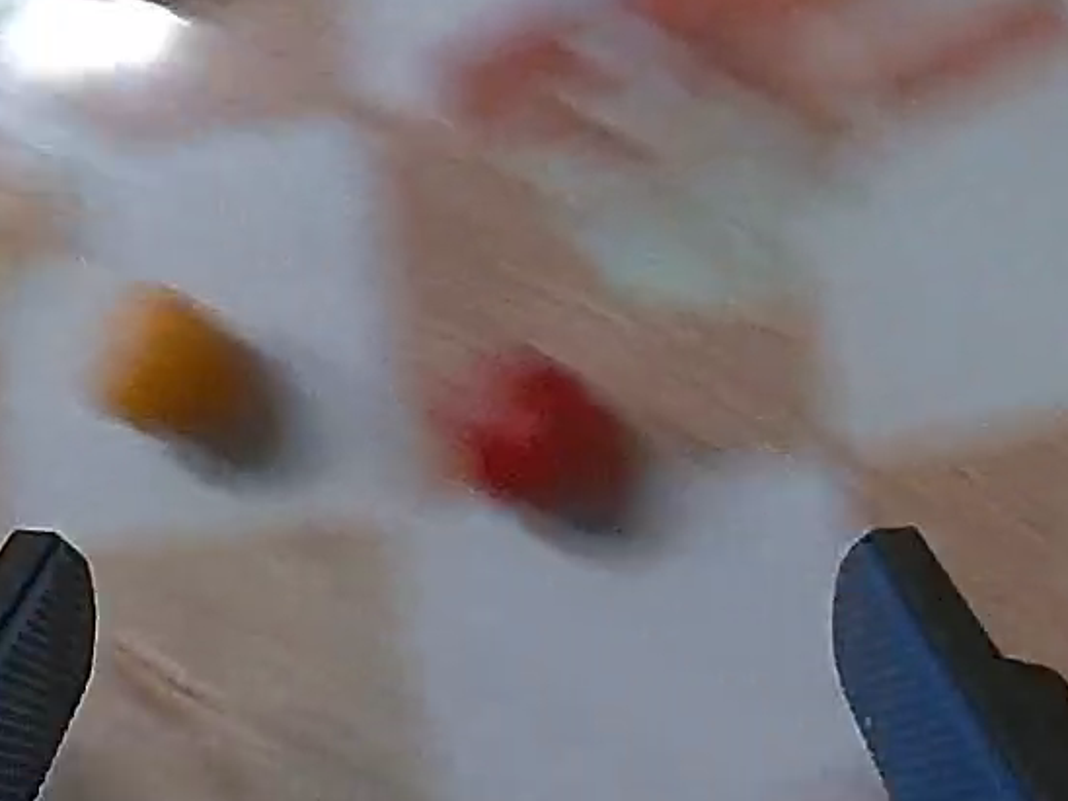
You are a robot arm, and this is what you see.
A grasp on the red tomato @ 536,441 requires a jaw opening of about 20 millimetres.
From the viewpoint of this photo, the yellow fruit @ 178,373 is 172 millimetres away.
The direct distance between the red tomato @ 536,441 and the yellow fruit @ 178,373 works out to 53 millimetres.
